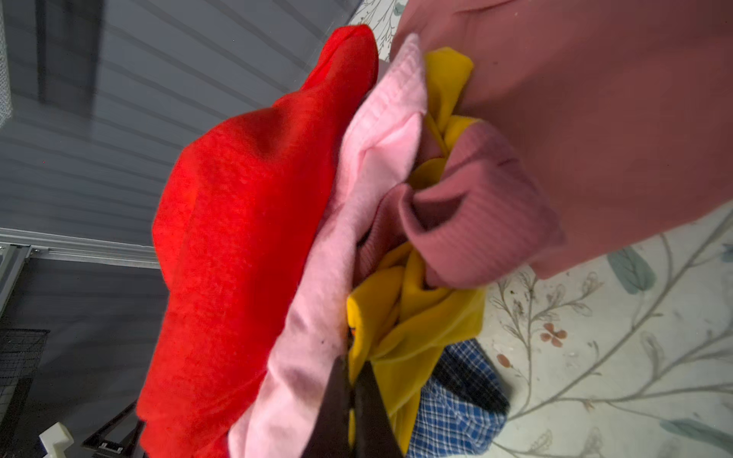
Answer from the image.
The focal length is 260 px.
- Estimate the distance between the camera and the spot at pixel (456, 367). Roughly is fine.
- roughly 175 millimetres
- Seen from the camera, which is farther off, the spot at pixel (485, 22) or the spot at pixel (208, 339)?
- the spot at pixel (485, 22)
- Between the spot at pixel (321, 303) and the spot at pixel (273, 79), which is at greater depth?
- the spot at pixel (273, 79)
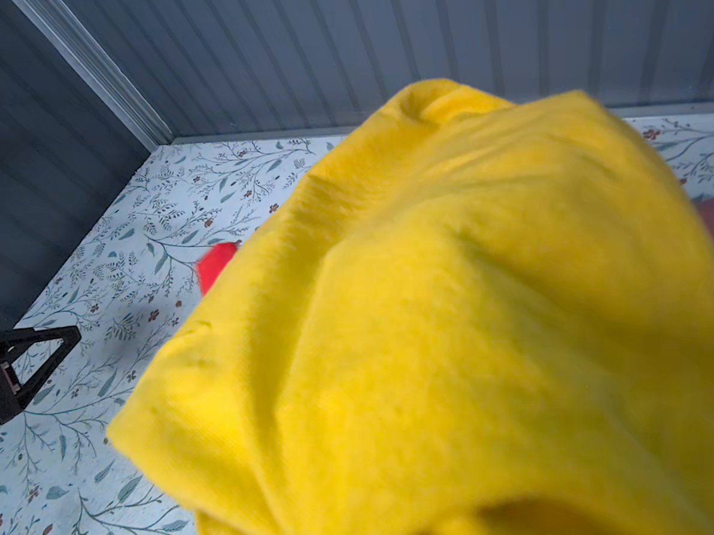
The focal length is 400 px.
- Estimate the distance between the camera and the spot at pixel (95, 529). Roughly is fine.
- roughly 438 millimetres
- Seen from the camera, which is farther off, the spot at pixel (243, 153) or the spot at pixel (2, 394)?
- the spot at pixel (243, 153)
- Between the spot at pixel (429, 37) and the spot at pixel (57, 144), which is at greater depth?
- the spot at pixel (57, 144)
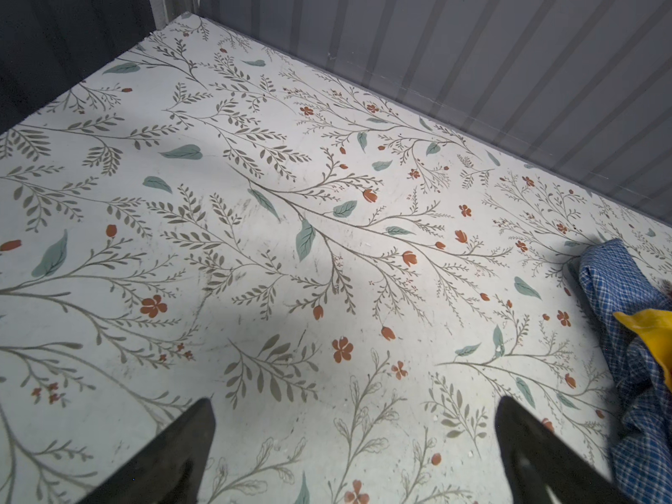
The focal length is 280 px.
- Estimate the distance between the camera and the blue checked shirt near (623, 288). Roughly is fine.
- roughly 262 millimetres
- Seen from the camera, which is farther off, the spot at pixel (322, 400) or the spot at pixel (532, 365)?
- the spot at pixel (532, 365)
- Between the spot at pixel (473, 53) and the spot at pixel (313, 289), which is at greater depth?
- the spot at pixel (473, 53)
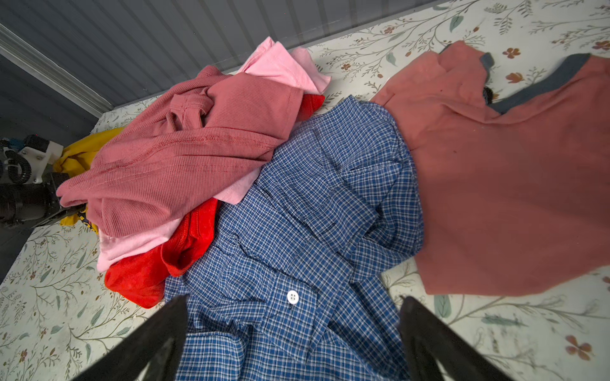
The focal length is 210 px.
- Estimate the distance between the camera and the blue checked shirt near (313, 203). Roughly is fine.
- roughly 258 millimetres
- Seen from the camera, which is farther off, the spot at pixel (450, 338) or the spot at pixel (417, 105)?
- the spot at pixel (417, 105)
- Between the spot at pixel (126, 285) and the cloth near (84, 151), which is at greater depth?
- the cloth near (84, 151)
